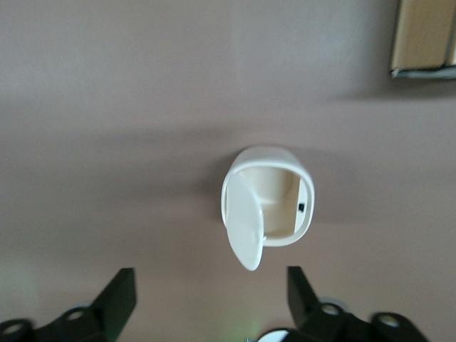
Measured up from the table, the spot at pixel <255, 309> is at 0.0 cm.
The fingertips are 36.8 cm off the table.
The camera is 49.7 cm above the table.
